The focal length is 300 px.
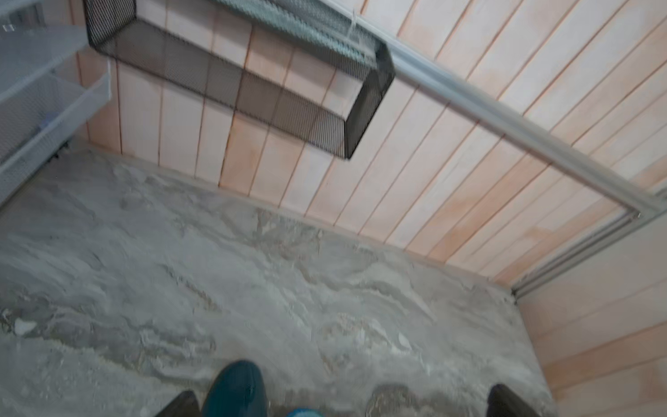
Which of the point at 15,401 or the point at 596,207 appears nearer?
the point at 15,401

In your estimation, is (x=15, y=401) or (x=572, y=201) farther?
(x=572, y=201)

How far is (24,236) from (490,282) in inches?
39.38

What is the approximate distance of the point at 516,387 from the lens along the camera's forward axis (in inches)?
25.39

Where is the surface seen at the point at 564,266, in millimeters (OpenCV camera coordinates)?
(633, 149, 796)

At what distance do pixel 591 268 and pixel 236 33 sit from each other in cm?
94.5

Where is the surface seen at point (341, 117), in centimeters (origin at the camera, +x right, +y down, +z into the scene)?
(1.3, -13.6, 49.8)

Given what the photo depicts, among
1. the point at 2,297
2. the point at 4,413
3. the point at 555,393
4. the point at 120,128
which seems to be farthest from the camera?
the point at 555,393

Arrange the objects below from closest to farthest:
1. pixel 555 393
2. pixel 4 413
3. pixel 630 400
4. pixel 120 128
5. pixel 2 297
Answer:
pixel 4 413
pixel 2 297
pixel 120 128
pixel 630 400
pixel 555 393

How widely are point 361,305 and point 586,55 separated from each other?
0.560 meters

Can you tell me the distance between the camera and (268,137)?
0.582 meters

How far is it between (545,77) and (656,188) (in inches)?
16.69

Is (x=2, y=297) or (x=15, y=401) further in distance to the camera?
(x=2, y=297)

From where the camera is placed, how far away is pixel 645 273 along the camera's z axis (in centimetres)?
65.6

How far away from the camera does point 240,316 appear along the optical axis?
492 mm

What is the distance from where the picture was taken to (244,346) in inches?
18.32

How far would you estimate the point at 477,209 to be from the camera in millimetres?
714

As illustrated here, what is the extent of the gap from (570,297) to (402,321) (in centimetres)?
51.7

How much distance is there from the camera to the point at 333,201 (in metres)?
0.686

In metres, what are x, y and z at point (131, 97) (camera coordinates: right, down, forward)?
(-0.339, -0.173, 0.533)

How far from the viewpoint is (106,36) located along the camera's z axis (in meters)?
0.371

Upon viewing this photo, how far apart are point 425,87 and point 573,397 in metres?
0.796

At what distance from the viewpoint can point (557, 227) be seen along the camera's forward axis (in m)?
0.752
